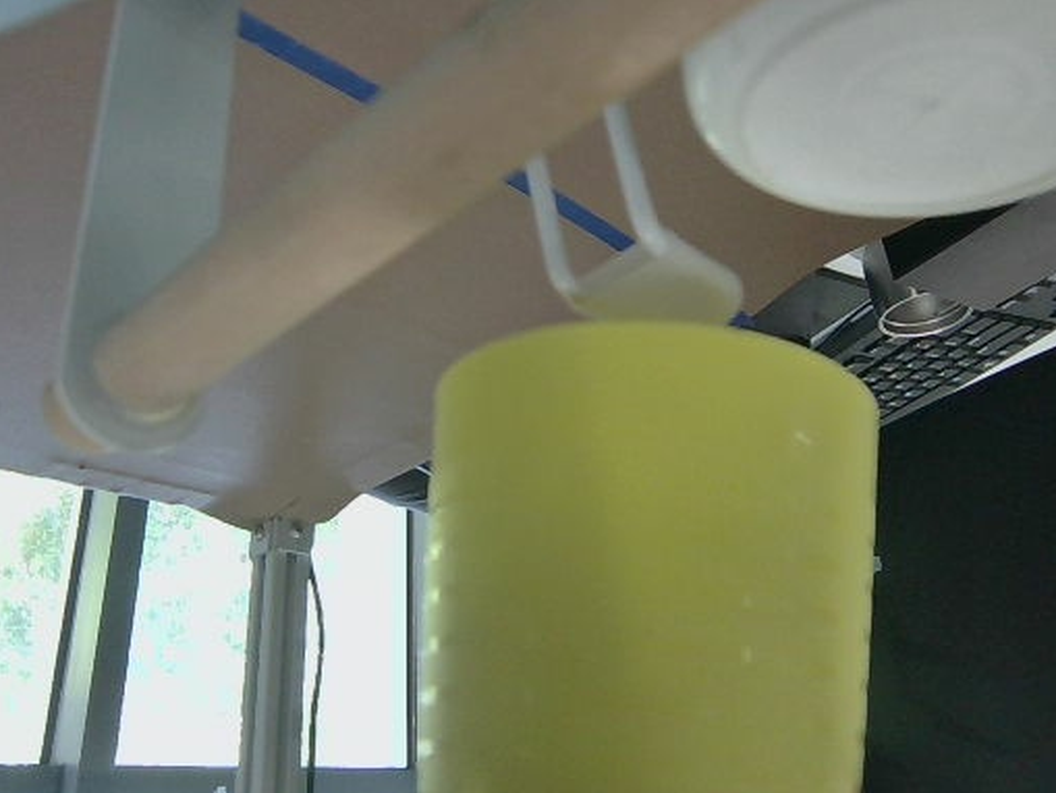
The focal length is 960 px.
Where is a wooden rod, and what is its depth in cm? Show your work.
Position in the image: (501, 146)
Edges: (483, 11), (569, 135)
Apparent size = sqrt((569 - 483)^2 + (135 - 11)^2) = 151 px
True size ≈ 1.2 cm
Distance from the camera = focal length * true size / apparent size = 960 * 1.2 / 151 = 7.6 cm
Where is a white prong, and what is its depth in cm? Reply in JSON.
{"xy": [658, 279], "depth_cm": 14.1}
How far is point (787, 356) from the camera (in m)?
0.12
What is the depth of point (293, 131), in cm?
33.5
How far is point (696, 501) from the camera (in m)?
0.11
